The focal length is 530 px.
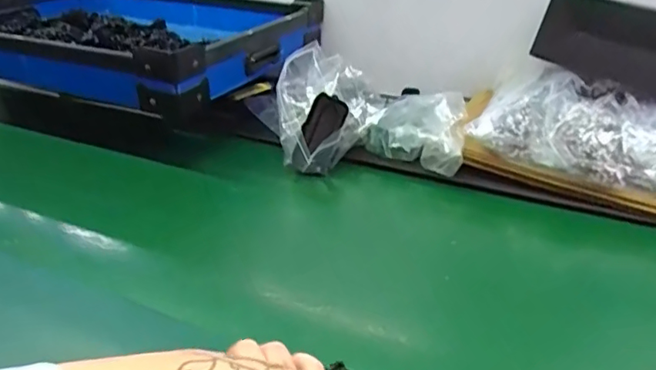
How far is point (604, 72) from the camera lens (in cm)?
74.7

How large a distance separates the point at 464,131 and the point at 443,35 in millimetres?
553

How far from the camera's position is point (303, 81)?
0.788m

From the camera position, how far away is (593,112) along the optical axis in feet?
2.274

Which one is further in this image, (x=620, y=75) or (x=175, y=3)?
(x=175, y=3)

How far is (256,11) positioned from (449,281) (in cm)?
84.0

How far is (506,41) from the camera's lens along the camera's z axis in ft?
3.936

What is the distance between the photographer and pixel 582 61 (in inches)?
28.91

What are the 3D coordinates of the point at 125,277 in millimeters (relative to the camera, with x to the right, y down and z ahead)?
(-241, 110, 632)

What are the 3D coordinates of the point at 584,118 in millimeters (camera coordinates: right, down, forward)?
(326, -85, 678)

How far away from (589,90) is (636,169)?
15.6 cm

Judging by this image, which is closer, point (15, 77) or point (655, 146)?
point (655, 146)

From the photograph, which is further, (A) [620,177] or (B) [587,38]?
(B) [587,38]

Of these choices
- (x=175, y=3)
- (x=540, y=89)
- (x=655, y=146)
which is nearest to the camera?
(x=655, y=146)

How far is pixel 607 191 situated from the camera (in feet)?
2.194

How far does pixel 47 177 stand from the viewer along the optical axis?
0.933 m

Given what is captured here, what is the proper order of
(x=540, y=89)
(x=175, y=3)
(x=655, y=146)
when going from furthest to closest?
1. (x=175, y=3)
2. (x=540, y=89)
3. (x=655, y=146)

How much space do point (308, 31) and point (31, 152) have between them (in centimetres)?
53.3

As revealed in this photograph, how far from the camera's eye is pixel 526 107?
2.348 feet

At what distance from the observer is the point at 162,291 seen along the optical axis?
661mm

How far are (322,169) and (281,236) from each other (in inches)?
4.68

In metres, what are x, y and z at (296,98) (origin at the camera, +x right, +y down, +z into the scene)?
(-0.047, -0.130, 0.797)

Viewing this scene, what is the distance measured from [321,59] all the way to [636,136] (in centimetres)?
43.8
